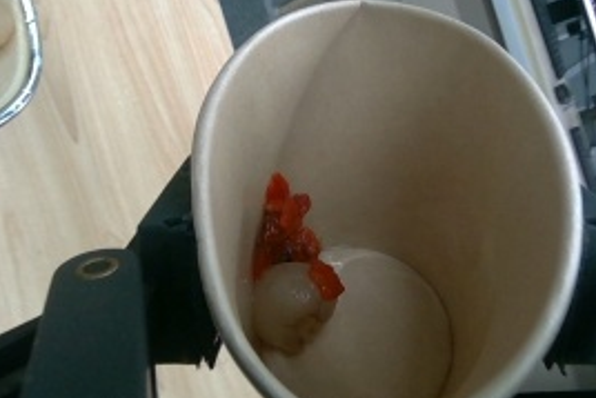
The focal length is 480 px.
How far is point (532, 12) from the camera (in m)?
1.388
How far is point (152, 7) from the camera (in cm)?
40.5
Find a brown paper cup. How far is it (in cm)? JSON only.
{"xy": [372, 101], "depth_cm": 11.5}
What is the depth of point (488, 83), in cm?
9.2
